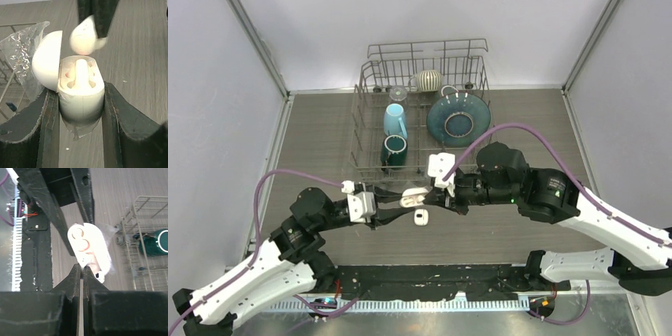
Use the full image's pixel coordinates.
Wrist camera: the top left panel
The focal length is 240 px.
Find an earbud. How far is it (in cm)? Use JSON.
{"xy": [84, 39], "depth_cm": 13.5}
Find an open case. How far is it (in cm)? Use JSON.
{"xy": [80, 87], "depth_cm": 11.5}
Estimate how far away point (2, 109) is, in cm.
54.2
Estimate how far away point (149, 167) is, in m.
0.047
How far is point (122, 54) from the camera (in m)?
0.581
